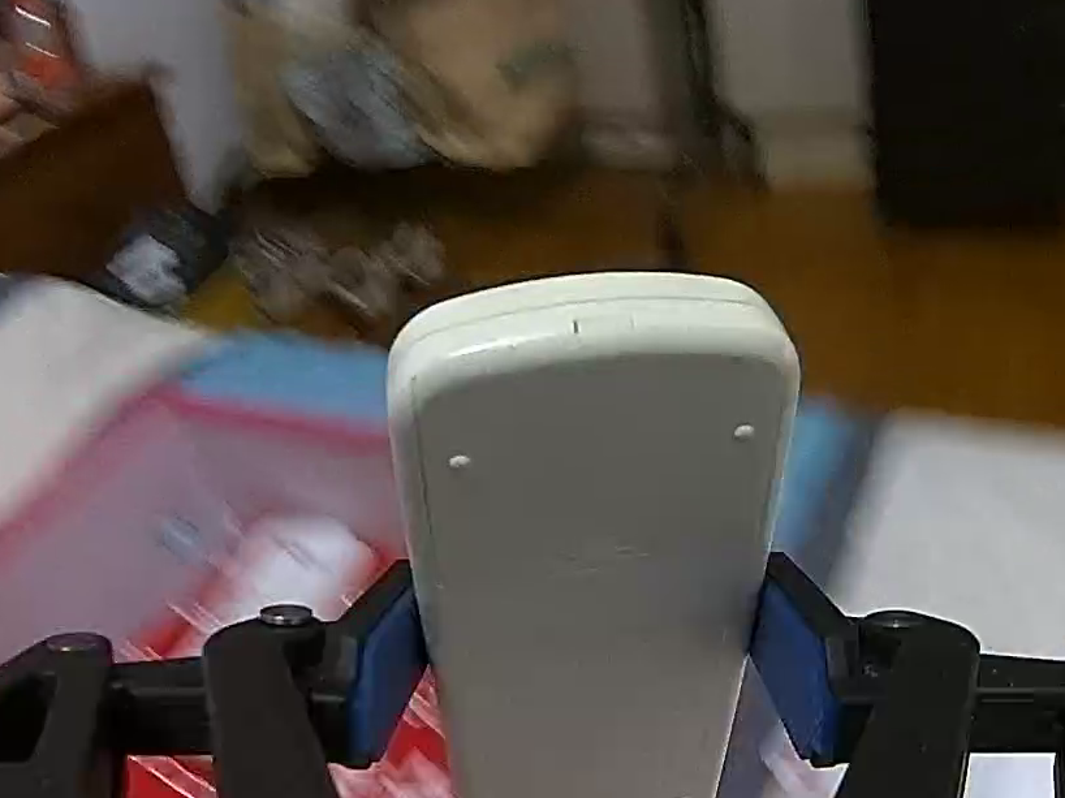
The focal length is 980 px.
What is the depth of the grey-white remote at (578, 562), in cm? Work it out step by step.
Actual size: about 4.3 cm
Opposite edges: (412, 562), (766, 562)
Size in the image = 766 - 412 = 354 px
Distance from the camera = focal length * actual size / size in the image = 980 * 4.3 / 354 = 11.9 cm
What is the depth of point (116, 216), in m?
1.265
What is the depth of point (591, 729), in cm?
13.1
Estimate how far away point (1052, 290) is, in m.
1.322
